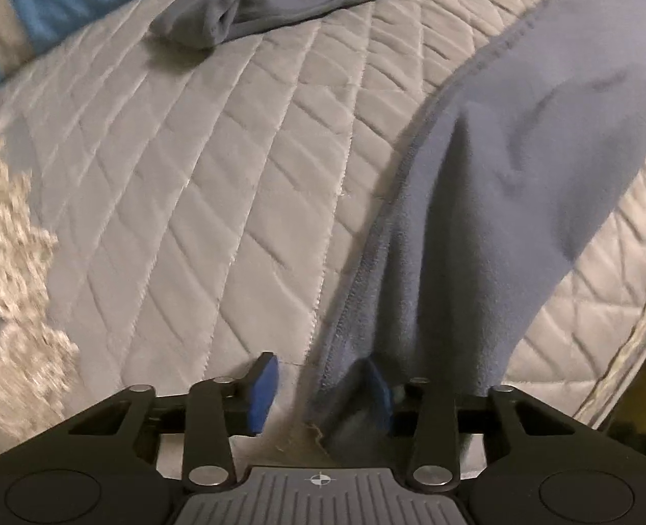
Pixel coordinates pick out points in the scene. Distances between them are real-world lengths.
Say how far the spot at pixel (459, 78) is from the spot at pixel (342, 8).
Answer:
They're about 14.1 cm apart.
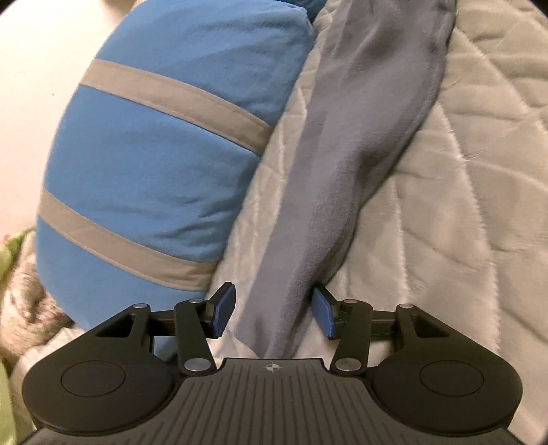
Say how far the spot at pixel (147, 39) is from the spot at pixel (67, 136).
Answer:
They're about 17.7 cm apart.
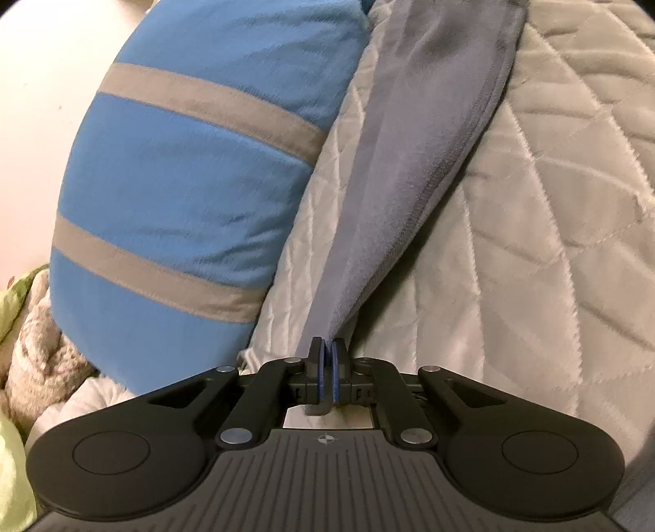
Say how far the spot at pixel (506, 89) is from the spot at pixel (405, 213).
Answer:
They're about 9.2 cm apart.
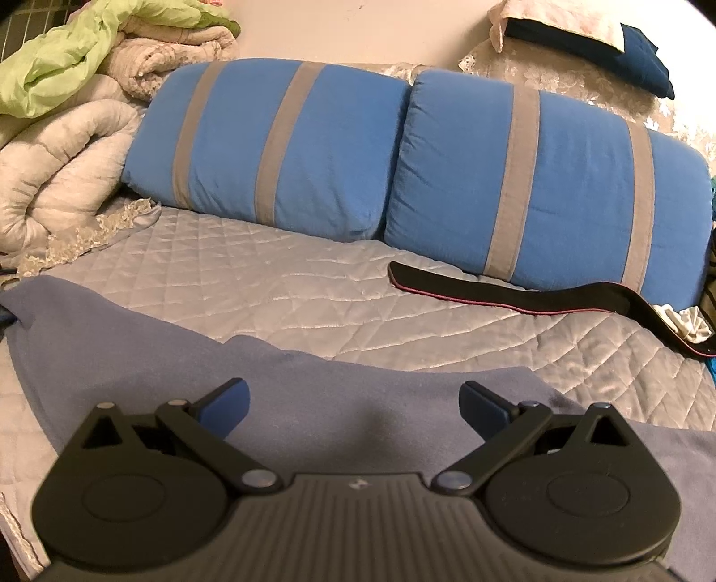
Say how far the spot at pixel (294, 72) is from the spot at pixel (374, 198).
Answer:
They're about 28.9 cm apart.
